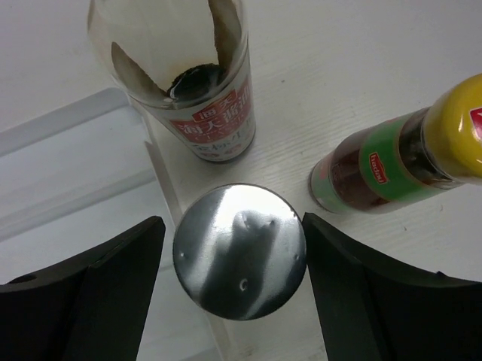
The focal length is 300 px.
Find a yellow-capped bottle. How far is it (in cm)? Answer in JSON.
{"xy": [399, 162], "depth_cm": 11.7}
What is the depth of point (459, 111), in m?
0.085
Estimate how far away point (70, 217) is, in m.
0.280
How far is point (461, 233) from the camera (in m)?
0.261
